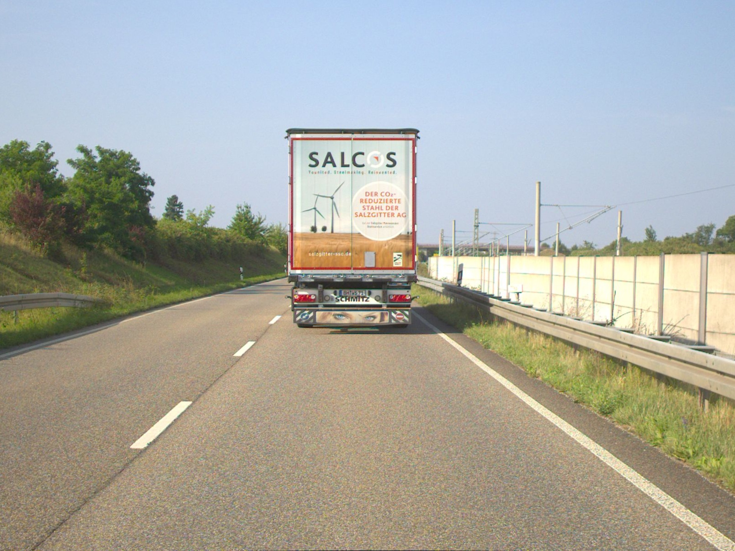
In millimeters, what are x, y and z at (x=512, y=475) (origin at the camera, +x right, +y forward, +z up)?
(1025, 11118, -1403)

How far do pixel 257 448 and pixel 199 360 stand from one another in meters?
11.3

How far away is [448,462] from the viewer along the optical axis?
460 inches

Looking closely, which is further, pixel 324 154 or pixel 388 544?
pixel 324 154

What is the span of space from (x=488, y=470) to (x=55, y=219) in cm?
5038

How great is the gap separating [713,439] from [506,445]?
1.78m

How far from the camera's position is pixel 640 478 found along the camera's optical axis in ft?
35.7

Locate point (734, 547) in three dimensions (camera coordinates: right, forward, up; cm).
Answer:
(193, 828, -142)

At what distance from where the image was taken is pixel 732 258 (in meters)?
40.1

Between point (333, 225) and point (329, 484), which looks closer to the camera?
point (329, 484)

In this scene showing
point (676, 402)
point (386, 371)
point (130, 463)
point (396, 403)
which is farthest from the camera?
point (386, 371)

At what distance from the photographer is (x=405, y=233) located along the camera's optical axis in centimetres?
3028

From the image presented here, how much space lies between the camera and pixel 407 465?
11684 millimetres

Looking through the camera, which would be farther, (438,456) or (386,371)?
(386,371)

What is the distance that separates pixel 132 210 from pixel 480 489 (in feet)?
209

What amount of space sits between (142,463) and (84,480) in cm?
105

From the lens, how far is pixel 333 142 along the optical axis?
30.2m

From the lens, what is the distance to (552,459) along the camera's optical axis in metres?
12.0

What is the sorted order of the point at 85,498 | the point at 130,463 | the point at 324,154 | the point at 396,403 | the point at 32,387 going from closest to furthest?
the point at 85,498, the point at 130,463, the point at 396,403, the point at 32,387, the point at 324,154

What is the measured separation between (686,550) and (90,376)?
13.0 metres

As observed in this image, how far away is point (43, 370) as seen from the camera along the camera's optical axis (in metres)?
21.3

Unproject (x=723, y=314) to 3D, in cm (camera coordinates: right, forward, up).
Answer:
(915, 4043, -101)

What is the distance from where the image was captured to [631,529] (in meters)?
9.00
